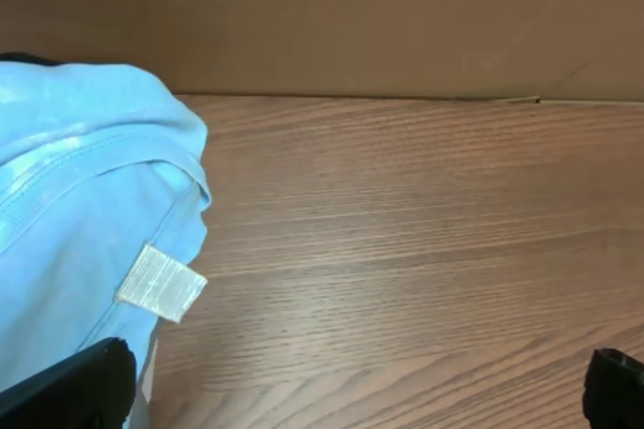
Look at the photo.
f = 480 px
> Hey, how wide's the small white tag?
Around 0.026 m
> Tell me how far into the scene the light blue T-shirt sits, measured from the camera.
Around 0.207 m
